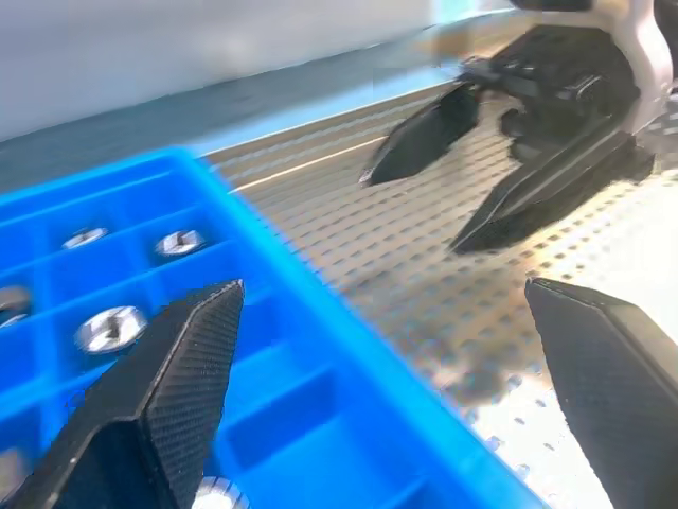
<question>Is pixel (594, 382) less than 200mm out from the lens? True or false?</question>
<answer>True</answer>
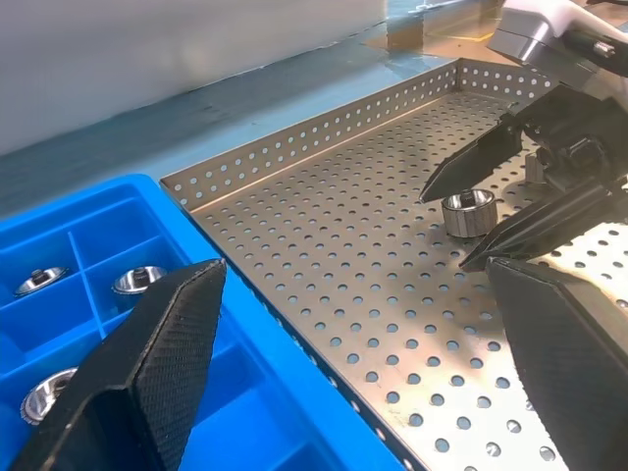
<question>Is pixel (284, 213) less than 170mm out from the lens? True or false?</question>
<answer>False</answer>
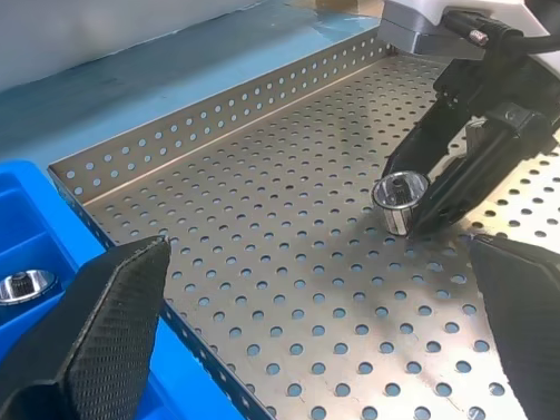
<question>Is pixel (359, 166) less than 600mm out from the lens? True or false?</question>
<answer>True</answer>
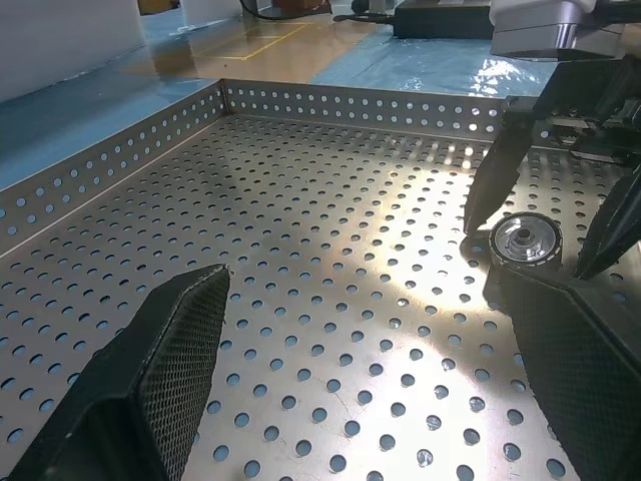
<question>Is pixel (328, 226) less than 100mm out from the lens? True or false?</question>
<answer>False</answer>
